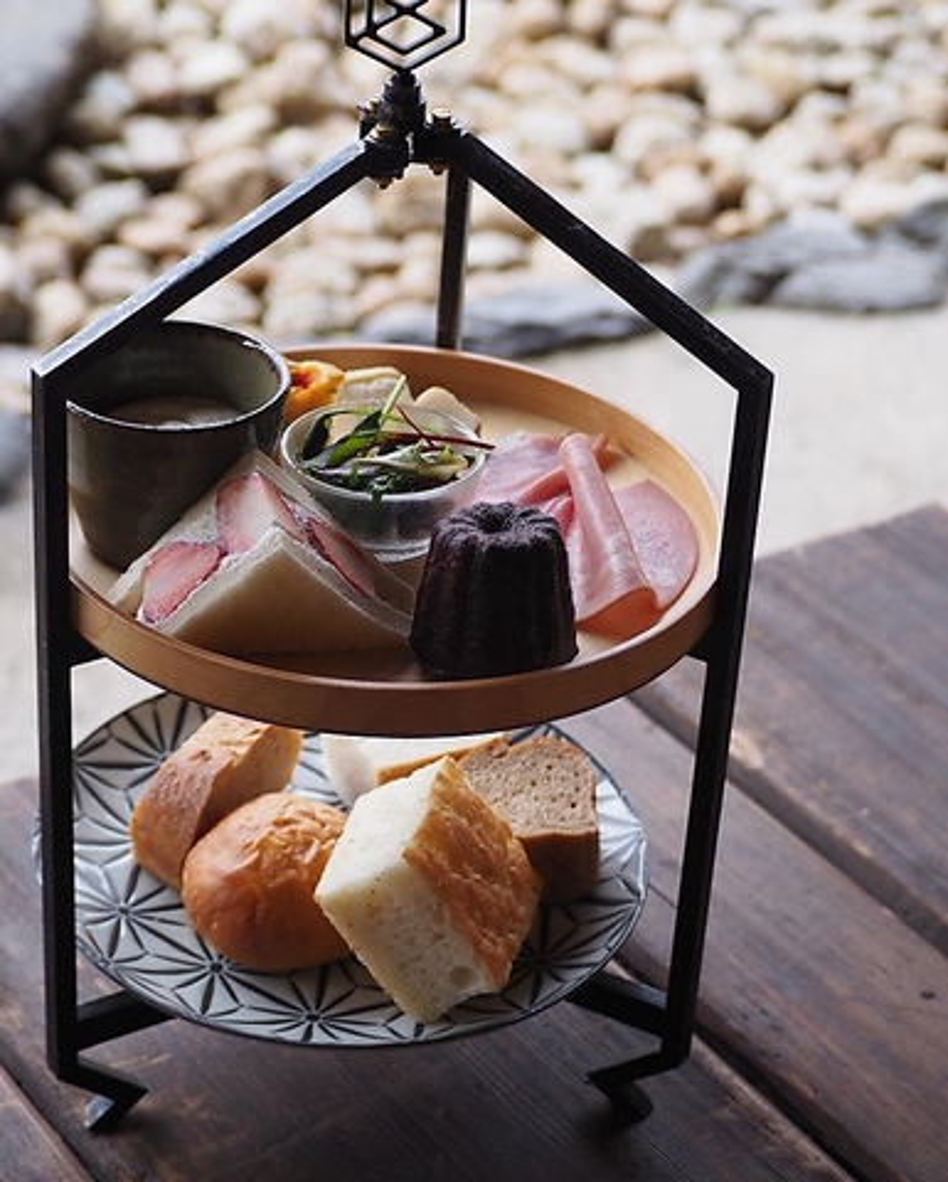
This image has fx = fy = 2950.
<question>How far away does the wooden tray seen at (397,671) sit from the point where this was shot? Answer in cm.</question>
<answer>About 95.9 cm.</answer>
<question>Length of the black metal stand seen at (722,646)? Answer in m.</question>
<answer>Approximately 0.372 m.</answer>
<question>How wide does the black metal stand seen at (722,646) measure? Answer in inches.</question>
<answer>Around 9.0 in across.</answer>
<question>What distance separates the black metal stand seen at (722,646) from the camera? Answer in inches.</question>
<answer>Approximately 38.7 in.</answer>
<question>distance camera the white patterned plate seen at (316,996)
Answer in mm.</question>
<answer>1038 mm.</answer>
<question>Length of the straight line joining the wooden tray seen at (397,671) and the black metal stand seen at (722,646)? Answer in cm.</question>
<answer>Approximately 11.0 cm.</answer>
